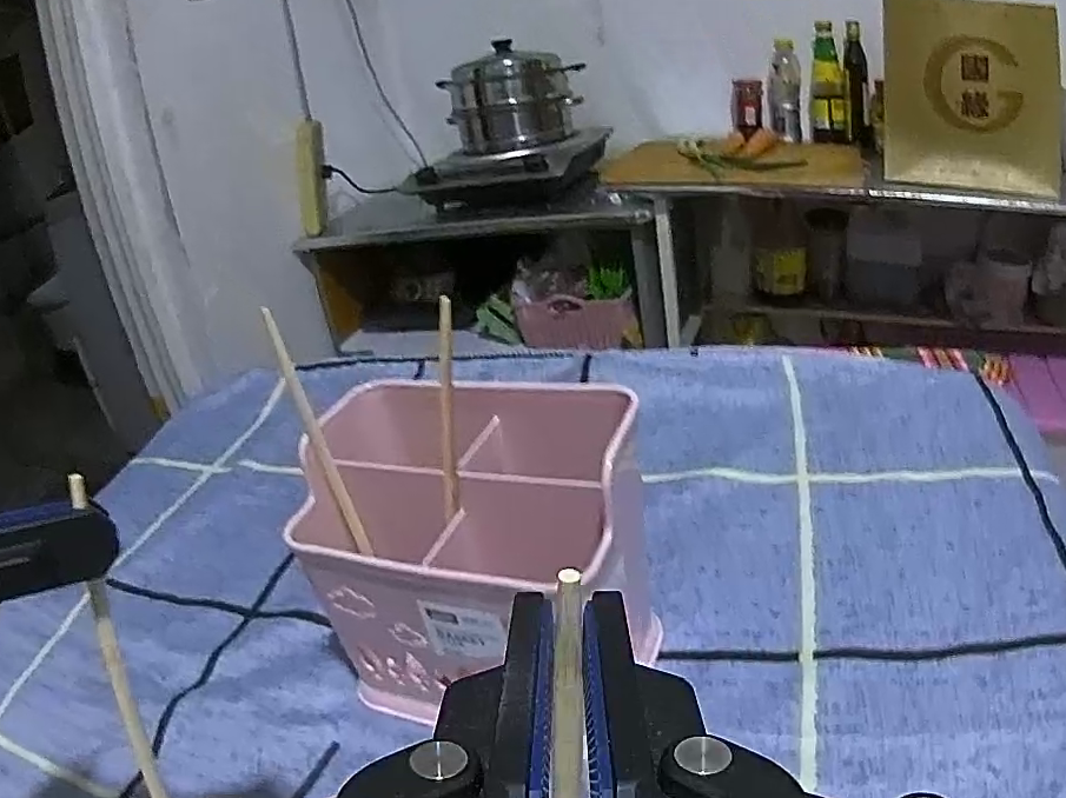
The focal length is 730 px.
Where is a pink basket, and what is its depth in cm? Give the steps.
Location: (561, 320)
Edges: (517, 323), (635, 323)
Size in pixels = 635 - 517 = 118 px
True size: about 22.4 cm
Depth = focal length * true size / size in pixels = 730 * 22.4 / 118 = 138.6 cm
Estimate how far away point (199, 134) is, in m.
1.133
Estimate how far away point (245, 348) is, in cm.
132.6
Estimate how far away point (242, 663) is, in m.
0.385
